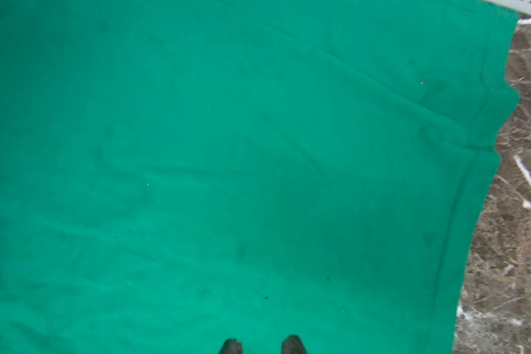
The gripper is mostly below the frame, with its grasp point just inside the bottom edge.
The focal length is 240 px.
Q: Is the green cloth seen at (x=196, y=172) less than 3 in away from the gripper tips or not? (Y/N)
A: N
